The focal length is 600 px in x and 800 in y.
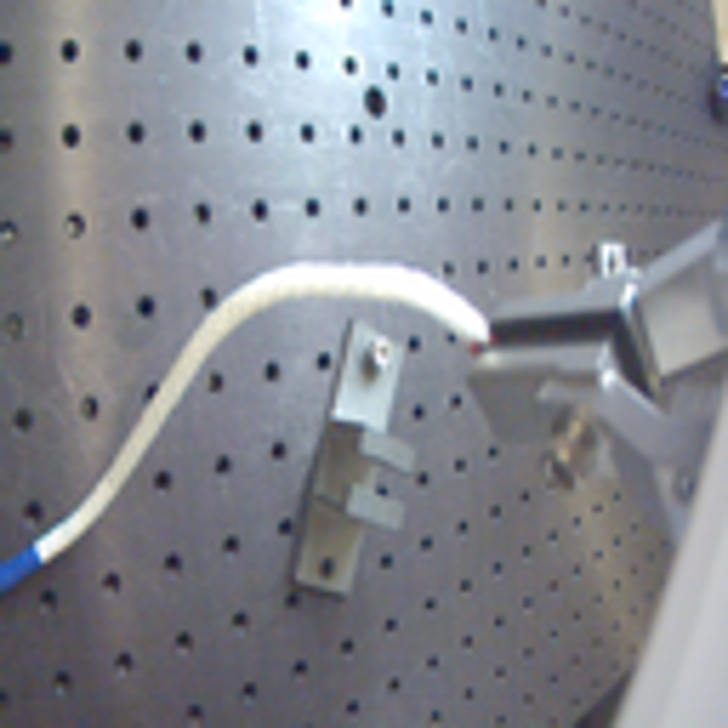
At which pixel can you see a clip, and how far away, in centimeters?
(361, 463), 25.4 centimeters

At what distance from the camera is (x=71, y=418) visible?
0.634 feet

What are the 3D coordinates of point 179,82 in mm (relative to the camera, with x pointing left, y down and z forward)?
(73, -83, 213)

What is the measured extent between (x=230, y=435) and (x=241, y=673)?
76 mm

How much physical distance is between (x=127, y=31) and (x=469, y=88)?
0.178 m

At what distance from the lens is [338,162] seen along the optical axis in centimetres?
25.5

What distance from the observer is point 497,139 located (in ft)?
1.023

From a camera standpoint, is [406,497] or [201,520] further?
[406,497]

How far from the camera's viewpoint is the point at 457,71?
0.967 feet

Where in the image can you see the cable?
[292,292]

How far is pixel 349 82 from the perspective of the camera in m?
0.257

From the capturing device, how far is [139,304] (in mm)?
222

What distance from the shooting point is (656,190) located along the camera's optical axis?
41.5 cm

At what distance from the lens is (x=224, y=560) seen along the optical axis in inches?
8.95

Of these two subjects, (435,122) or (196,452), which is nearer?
(196,452)

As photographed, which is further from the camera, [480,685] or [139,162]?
[480,685]

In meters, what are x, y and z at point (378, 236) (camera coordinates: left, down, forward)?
(-0.004, -0.045, 0.267)

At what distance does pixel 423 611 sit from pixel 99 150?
0.705 feet

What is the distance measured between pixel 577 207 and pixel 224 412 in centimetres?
24.2
